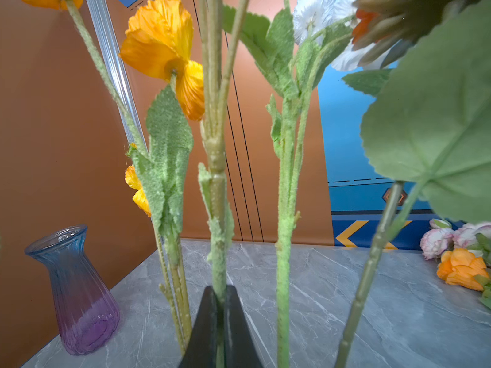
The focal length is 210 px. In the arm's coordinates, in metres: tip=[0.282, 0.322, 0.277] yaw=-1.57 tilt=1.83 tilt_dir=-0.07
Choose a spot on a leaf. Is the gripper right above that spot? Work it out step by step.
Leaf: at (441, 132)
Where the gripper would land: (218, 295)
Gap right in the picture ≈ 0.106 m
Gap up in the picture ≈ 0.003 m
Picture right, in the arm's axes = (cos(yaw), sin(yaw)) = (cos(-1.57), sin(-1.57)) = (0.001, -1.000)
Picture up, in the arm's axes = (-sin(yaw), cos(yaw)) = (1.000, 0.001)
Move = gap right · picture right + gap up · picture up = 0.106 · (0.001, -1.000) + 0.003 · (1.000, 0.001) = (0.003, -0.106) m
Goal = tip + move = (0.282, 0.322) + (0.003, -0.106) = (0.285, 0.216) m
Length of the move = √(0.003² + (-0.106)²) = 0.106 m
Lined up (within 0.02 m)? 0.106 ≥ 0.02, so no
